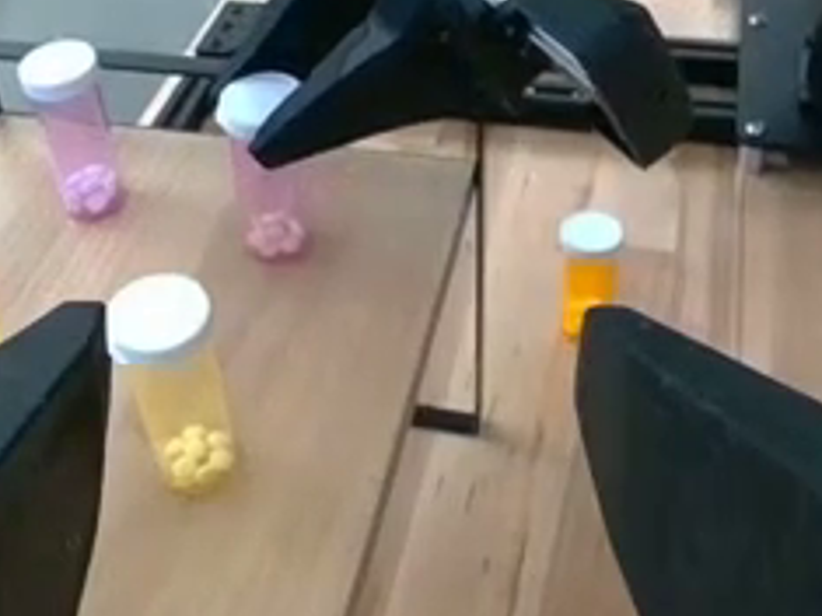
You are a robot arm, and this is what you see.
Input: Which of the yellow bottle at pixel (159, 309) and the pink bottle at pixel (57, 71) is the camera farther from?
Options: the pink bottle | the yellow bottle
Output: the pink bottle
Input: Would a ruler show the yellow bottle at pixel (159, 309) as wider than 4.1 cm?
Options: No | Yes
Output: No
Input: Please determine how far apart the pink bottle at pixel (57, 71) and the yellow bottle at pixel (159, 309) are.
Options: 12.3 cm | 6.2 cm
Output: 12.3 cm
